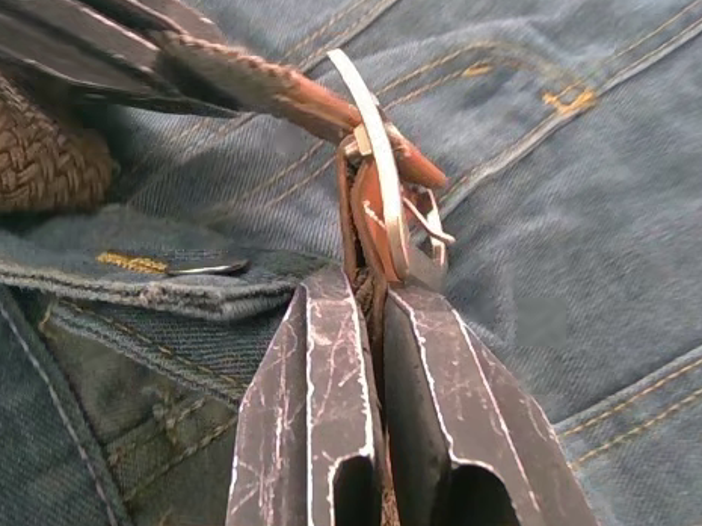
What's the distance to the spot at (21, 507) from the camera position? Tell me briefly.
Roughly 12.5 cm from the viewpoint.

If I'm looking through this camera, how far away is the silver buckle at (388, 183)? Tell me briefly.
Roughly 9.8 cm.

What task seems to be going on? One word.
Grasping

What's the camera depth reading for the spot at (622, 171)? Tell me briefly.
The spot at (622, 171) sits about 17.1 cm away.

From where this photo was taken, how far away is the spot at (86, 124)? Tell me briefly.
15.2 cm from the camera.

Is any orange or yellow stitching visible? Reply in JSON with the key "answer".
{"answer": "yes"}

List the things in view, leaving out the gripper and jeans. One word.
Belt

